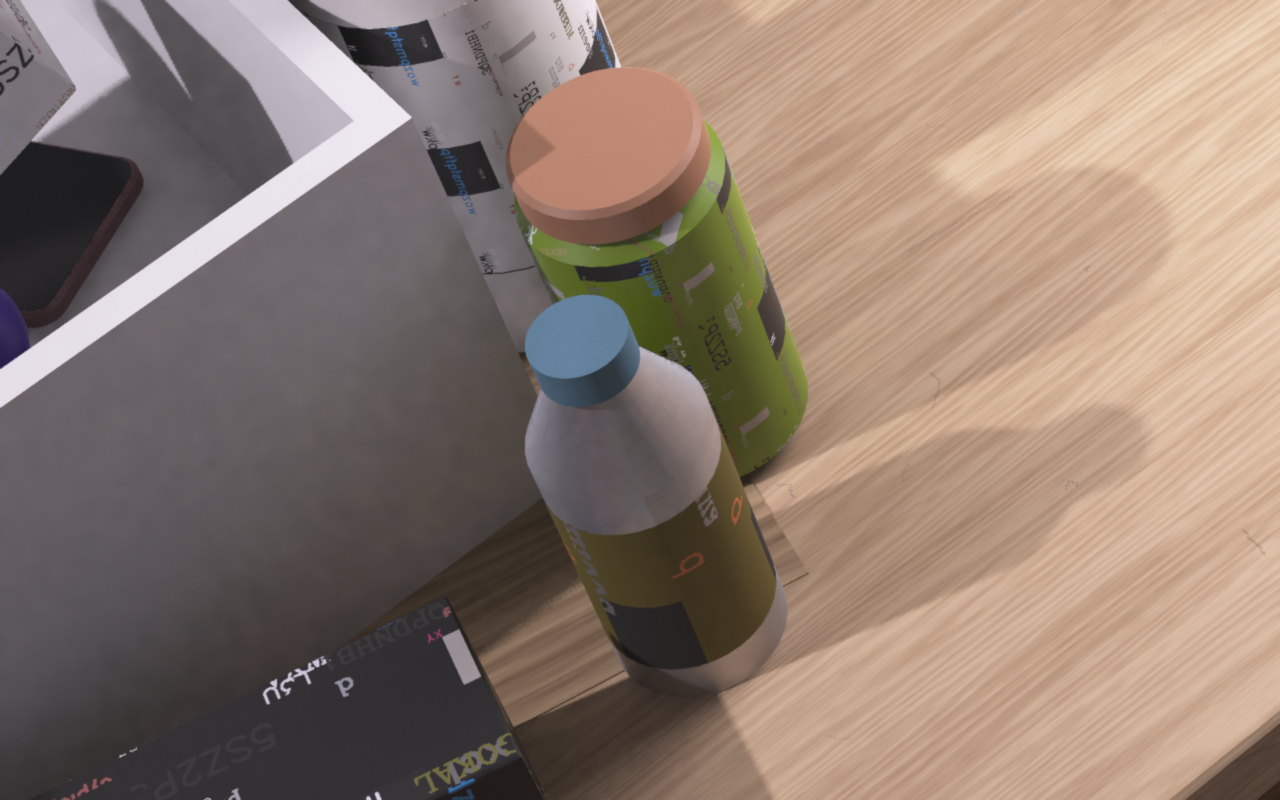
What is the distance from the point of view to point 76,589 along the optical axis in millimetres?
1152

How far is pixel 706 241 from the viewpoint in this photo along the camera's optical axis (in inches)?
45.46

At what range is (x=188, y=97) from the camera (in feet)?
4.410

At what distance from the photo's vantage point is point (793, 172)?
130.9 cm

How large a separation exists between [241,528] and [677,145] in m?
0.176

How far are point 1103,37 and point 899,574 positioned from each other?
0.731ft

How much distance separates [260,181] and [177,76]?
4.8 centimetres

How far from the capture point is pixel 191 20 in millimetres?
1249

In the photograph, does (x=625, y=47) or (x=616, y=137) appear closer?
(x=616, y=137)

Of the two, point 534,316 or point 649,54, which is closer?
point 534,316

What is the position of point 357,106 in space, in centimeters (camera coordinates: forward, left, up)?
(113.4, 8.1, 8.5)

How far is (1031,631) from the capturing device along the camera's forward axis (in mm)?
1168

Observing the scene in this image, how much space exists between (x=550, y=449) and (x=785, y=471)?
136mm

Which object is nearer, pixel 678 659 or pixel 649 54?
pixel 678 659

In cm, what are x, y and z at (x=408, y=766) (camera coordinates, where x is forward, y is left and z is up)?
(110.8, 6.5, -10.3)

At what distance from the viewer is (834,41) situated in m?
1.343

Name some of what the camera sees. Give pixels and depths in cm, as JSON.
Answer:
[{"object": "bottle", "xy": [649, 504], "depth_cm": 111.4}]

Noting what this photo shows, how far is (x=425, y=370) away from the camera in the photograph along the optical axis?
1186 mm
